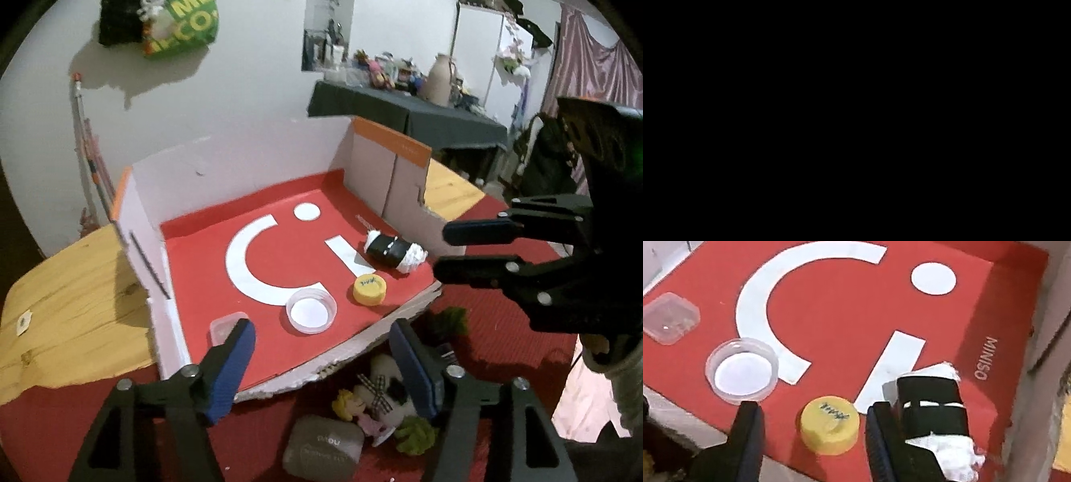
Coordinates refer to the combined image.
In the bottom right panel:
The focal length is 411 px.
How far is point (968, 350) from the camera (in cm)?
24.1
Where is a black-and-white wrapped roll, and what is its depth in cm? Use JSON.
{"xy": [938, 418], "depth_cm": 18.2}
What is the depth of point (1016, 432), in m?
0.200
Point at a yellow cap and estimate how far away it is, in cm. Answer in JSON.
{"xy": [830, 423], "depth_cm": 19.7}
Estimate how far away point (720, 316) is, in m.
0.270
